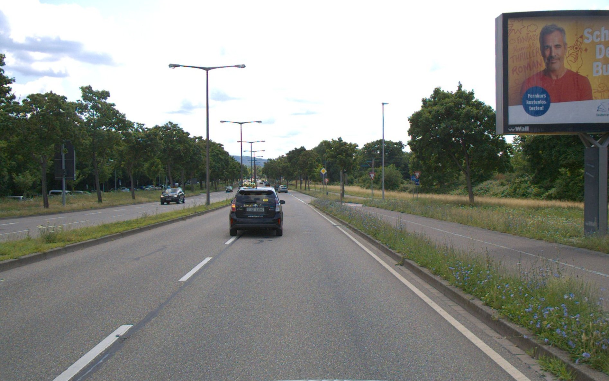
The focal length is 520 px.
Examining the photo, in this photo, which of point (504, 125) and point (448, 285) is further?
point (504, 125)

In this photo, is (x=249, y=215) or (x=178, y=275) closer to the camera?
(x=178, y=275)

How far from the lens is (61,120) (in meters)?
38.3

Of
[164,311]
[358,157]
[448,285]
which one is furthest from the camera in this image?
[358,157]

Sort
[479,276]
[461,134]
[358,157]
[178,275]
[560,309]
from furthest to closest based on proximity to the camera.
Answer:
[358,157]
[461,134]
[178,275]
[479,276]
[560,309]

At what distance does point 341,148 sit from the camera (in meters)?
70.2

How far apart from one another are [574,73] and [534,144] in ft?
111

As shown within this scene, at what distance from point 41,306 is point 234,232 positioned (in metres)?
9.46

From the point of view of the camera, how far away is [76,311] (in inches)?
257

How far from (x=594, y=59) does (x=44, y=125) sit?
37.5 meters

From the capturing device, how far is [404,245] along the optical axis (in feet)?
38.3

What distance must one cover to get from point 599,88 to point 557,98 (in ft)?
3.56

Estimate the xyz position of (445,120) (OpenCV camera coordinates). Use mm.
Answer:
(12994, -6148, 47567)

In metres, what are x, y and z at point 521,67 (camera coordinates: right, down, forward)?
(5.34, -2.88, 12.74)

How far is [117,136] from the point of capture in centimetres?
5102

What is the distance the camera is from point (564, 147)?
3944cm

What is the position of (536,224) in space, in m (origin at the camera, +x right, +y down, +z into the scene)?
(7.44, 1.03, 16.59)

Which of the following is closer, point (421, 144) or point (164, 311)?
point (164, 311)

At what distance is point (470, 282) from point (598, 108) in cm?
816

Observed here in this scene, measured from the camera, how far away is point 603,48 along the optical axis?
12.8 meters

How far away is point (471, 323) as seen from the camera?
241 inches

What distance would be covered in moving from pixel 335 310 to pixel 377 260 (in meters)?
4.94

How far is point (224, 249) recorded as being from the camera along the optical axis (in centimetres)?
1332
